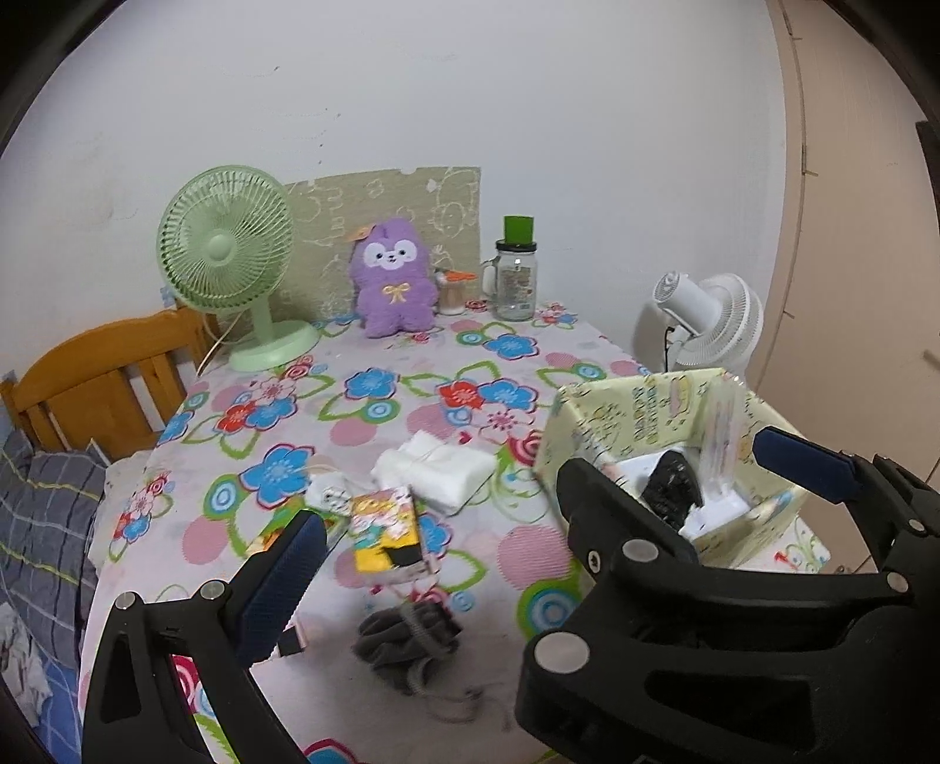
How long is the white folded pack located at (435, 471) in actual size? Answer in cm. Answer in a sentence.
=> At its longest, the white folded pack located at (435, 471) measures roughly 9.9 cm.
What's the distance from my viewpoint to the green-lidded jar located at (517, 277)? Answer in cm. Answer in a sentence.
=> The green-lidded jar located at (517, 277) appears at a camera distance of 58.5 cm.
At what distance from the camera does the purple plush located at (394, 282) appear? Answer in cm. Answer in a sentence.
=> Relative to the camera, the purple plush located at (394, 282) sits at a depth of 55.3 cm.
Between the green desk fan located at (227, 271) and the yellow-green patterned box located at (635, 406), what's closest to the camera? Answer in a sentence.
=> Weighing the green desk fan located at (227, 271) against the yellow-green patterned box located at (635, 406) for camera distance, the nearer is the yellow-green patterned box.
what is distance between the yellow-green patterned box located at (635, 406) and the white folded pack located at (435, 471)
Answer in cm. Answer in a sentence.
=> Going straight from the yellow-green patterned box located at (635, 406) to the white folded pack located at (435, 471) covers 17.3 cm.
